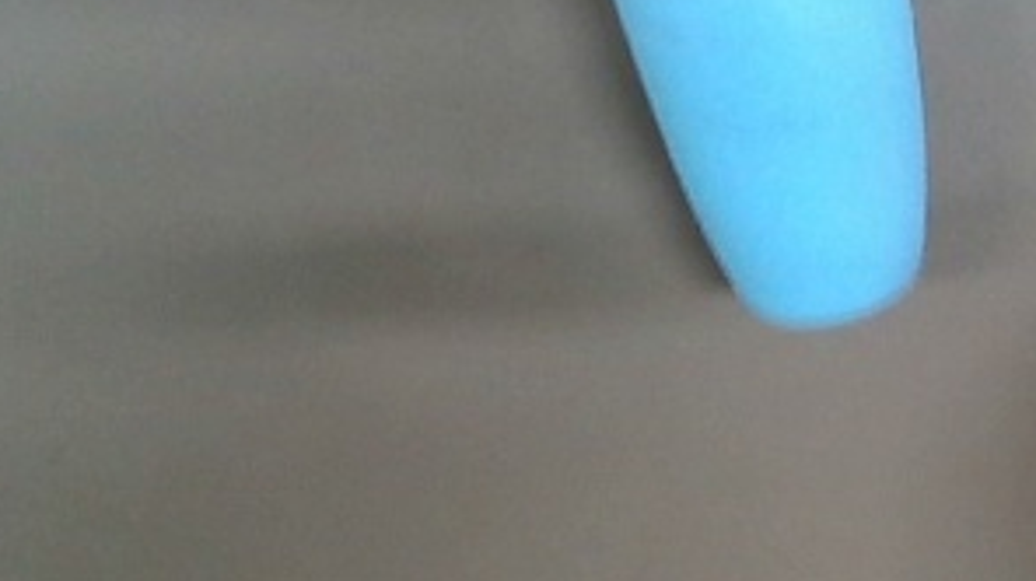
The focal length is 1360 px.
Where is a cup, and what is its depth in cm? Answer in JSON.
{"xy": [789, 106], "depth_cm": 34.2}
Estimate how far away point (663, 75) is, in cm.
35.6
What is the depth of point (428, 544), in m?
0.449
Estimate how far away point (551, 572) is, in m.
0.451
